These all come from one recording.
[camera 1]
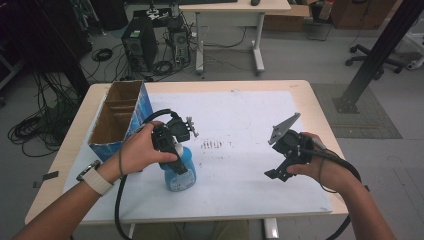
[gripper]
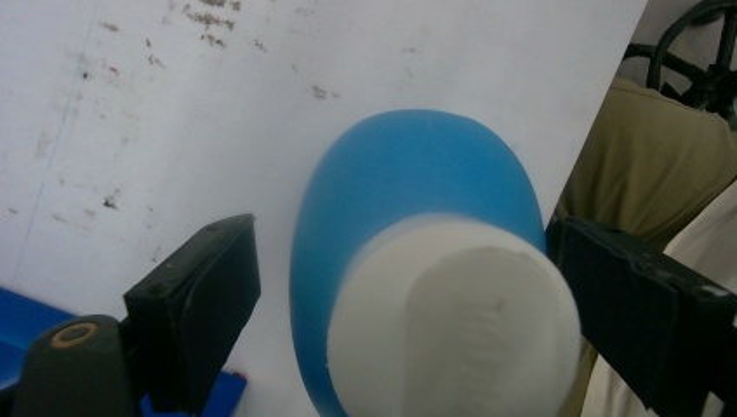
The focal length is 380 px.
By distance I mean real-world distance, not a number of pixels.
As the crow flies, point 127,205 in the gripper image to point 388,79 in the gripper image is 176 mm.
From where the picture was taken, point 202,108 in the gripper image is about 224 mm away.
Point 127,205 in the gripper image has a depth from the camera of 228 mm.
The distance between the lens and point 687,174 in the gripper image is 349 mm.
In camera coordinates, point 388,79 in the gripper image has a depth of 226 mm.
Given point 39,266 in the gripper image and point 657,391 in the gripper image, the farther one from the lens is point 39,266 in the gripper image.
